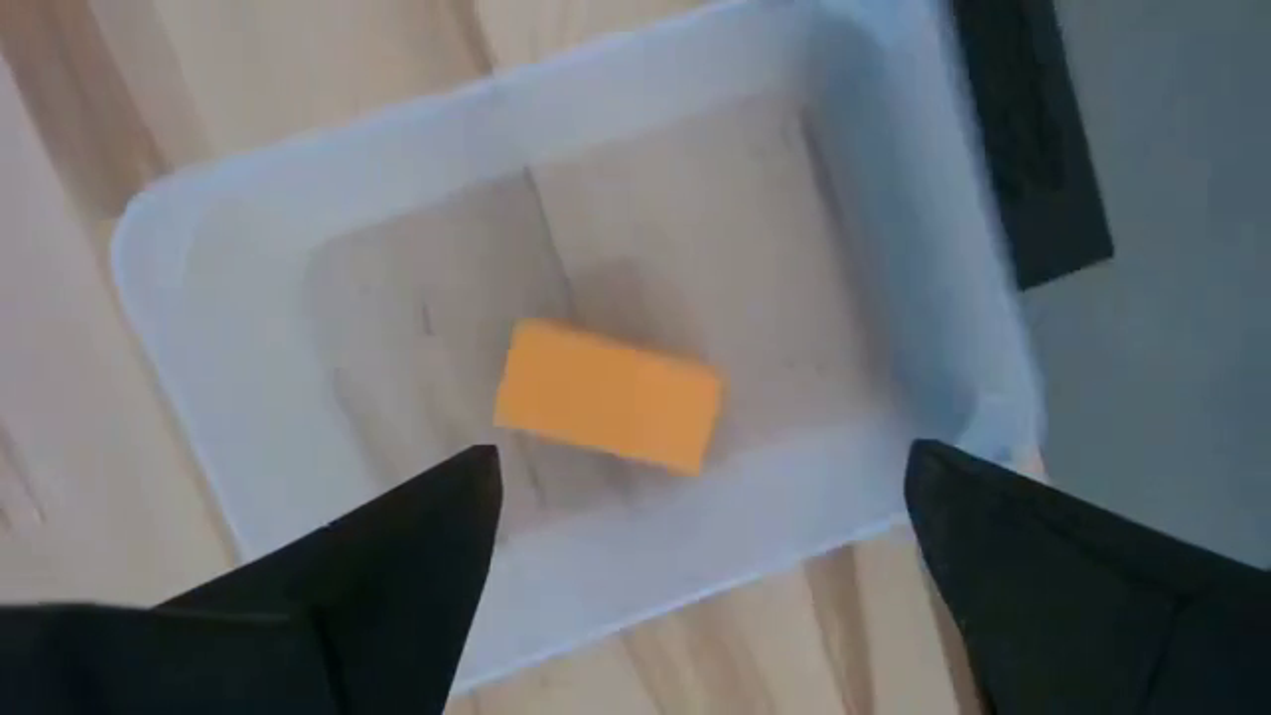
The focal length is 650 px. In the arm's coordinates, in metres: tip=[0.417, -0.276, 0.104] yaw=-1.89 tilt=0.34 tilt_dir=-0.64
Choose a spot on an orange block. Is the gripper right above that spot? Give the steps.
Orange block: at (606, 398)
Going straight down, the gripper lands at: (650, 417)
Offset right in the picture ≈ -0.012 m
Offset up in the picture ≈ 0.005 m
Picture right, in the arm's axes = (cos(yaw), sin(yaw)) = (cos(-1.89), sin(-1.89)) = (-0.314, -0.949)
Picture up, in the arm's axes = (-sin(yaw), cos(yaw)) = (0.949, -0.314)
Move = offset right × picture right + offset up × picture up = -0.012 × (-0.314, -0.949) + 0.005 × (0.949, -0.314) = (0.009, 0.010) m
Target = tip + move = (0.417, -0.276) + (0.009, 0.010) = (0.426, -0.266) m
Length of the move = √(0.009² + 0.010²) = 0.013 m
Lined up (within 0.02 m)? 0.013 < 0.02, so yes
